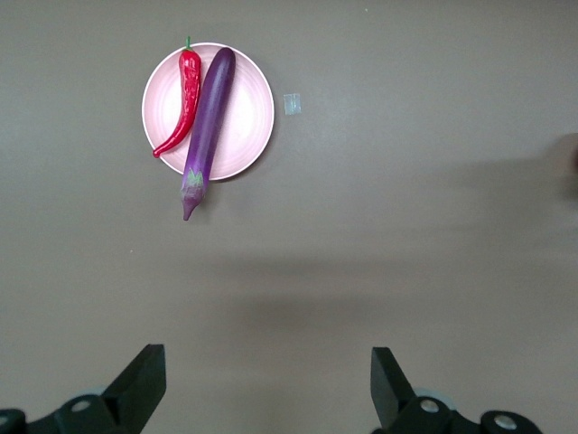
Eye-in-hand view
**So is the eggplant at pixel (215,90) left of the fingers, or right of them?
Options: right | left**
left

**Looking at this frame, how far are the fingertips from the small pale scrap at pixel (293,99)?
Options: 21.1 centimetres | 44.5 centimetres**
44.5 centimetres

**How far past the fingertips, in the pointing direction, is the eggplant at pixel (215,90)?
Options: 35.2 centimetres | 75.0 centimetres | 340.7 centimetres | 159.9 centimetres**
35.2 centimetres

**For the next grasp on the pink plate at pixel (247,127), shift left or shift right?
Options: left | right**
left

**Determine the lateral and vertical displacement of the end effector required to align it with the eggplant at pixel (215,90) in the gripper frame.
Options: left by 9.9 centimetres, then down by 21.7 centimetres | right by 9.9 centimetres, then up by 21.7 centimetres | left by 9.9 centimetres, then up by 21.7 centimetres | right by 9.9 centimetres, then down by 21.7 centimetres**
left by 9.9 centimetres, then up by 21.7 centimetres

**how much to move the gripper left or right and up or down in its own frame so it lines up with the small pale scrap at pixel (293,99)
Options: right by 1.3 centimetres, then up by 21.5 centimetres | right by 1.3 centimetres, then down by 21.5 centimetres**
right by 1.3 centimetres, then up by 21.5 centimetres

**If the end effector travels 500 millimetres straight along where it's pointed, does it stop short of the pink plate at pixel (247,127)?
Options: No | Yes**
No

